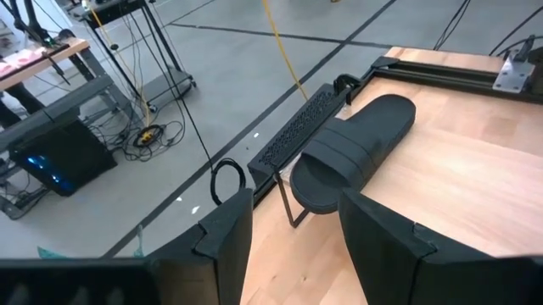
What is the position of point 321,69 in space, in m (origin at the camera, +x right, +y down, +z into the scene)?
(0.441, -0.790, 2.541)

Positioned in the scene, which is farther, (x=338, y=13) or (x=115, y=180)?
(x=338, y=13)

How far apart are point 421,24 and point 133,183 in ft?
9.723

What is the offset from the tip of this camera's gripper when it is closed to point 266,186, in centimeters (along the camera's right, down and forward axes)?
(-2.4, 4.9, 47.4)

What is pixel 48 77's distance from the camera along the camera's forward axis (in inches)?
90.63

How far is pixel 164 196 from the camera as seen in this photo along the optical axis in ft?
6.091

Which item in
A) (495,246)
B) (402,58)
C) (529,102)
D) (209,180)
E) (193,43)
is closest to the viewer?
(495,246)

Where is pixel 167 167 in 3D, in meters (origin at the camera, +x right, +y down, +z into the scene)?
(-0.798, 0.093, 2.062)

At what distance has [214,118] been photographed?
2.392 metres

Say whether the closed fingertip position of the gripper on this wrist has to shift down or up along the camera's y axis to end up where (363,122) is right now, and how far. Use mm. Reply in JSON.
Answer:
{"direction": "up", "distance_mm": 67}

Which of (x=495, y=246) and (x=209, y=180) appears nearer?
(x=495, y=246)

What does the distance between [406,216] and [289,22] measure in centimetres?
368.6

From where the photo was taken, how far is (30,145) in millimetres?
1828

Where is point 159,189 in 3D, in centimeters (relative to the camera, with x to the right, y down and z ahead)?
(-79.2, 24.0, 190.7)

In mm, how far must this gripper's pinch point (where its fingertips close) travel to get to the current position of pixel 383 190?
285

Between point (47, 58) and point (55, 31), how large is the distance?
0.480 meters

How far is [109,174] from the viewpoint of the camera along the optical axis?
216.8cm

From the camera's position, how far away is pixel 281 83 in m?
2.531

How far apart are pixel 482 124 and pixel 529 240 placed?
376mm

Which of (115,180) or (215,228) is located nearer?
(215,228)

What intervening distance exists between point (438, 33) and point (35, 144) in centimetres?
334.4

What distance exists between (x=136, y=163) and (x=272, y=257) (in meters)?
2.024

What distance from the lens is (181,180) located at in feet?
6.300

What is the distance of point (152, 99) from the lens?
2.676 m

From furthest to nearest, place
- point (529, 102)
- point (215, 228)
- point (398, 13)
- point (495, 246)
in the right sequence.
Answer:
point (398, 13) > point (529, 102) > point (495, 246) > point (215, 228)

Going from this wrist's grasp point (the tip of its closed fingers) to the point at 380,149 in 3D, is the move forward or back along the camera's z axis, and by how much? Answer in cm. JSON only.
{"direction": "forward", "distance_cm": 24.3}

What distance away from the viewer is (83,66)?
2312 mm
